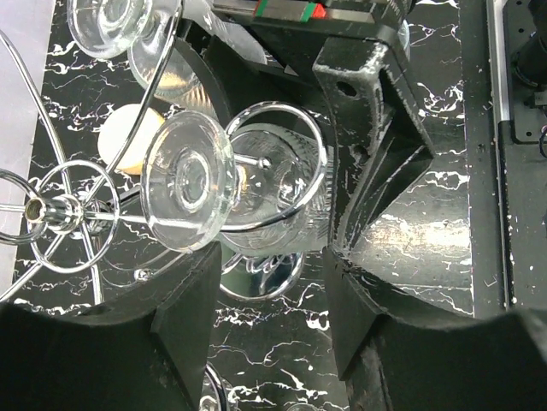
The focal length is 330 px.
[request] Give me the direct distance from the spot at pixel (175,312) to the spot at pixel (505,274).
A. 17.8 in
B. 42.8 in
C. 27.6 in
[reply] A
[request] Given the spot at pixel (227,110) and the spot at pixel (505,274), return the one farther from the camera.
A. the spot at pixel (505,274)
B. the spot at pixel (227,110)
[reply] A
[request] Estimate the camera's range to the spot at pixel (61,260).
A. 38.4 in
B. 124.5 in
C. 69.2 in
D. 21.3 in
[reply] D
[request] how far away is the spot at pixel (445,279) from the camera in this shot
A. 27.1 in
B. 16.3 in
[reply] B
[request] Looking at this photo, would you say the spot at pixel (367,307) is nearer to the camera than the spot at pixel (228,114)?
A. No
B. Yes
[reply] B
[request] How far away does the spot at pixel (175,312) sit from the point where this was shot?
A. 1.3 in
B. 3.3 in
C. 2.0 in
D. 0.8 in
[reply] B
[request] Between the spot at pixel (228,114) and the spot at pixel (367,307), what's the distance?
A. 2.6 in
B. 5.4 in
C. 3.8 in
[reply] B
